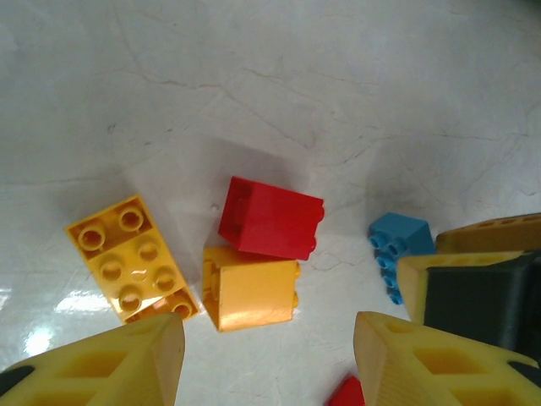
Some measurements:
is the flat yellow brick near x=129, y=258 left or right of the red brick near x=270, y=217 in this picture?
left
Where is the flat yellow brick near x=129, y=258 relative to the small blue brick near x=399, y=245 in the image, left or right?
left
